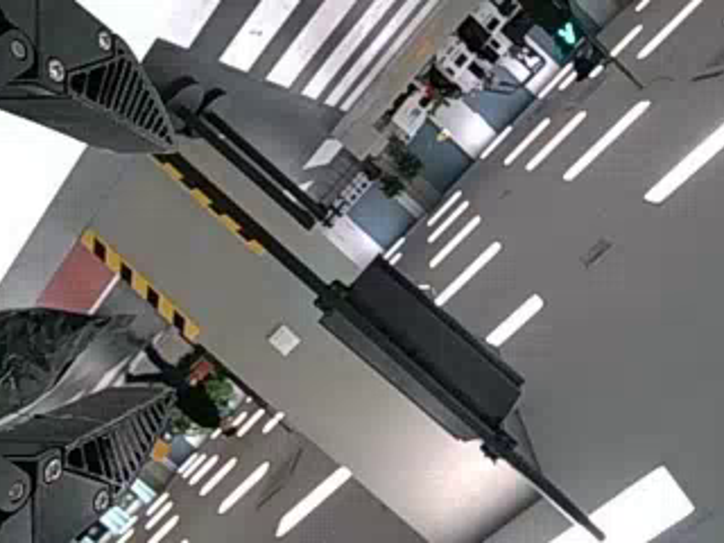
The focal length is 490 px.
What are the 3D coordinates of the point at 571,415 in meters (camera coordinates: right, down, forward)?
(1.198, 0.826, 2.844)

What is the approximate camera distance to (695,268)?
294.0 cm

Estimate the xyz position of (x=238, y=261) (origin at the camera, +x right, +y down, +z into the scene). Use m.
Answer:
(-0.616, -0.051, 2.423)

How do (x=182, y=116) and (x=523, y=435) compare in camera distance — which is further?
(x=523, y=435)

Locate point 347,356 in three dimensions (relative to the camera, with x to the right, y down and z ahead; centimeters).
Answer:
(-7.7, 43.0, 248.2)

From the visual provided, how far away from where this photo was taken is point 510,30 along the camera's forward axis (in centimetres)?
879.1

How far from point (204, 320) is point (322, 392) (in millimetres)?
715

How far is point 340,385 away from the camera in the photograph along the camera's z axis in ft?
8.255

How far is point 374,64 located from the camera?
18.007 feet

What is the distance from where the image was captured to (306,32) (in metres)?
2.977

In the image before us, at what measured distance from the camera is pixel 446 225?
387.86 inches

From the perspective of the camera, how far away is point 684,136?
14.452 feet

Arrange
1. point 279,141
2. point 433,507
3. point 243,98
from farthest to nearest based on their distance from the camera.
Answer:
point 279,141
point 243,98
point 433,507

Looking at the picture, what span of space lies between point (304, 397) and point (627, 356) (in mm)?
1854

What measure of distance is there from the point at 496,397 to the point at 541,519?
107.5 cm

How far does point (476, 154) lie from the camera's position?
1285.1 centimetres

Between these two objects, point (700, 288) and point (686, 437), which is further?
point (700, 288)

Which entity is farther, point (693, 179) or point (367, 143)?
point (367, 143)

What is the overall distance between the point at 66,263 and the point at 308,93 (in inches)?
94.04

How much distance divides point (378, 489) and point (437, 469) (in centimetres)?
33.5

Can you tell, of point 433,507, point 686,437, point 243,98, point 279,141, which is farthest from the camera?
point 279,141

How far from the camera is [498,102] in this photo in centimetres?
1265.7

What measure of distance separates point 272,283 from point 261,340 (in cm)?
30.9
